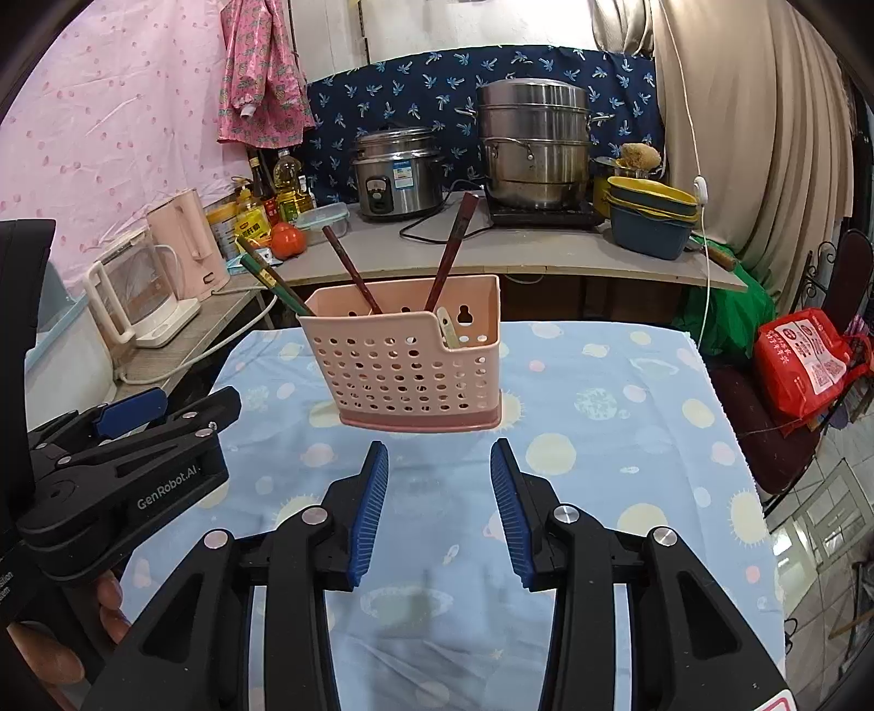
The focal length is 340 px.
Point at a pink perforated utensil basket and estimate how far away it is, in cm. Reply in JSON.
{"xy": [389, 368], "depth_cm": 31.1}
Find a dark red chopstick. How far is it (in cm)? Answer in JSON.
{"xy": [468, 203], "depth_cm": 25.4}
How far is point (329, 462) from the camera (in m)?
0.341
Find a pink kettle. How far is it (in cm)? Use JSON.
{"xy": [192, 257], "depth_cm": 53.9}
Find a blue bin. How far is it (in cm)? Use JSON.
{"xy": [638, 233], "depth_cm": 58.0}
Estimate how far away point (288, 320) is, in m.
0.839
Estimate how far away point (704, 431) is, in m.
0.297
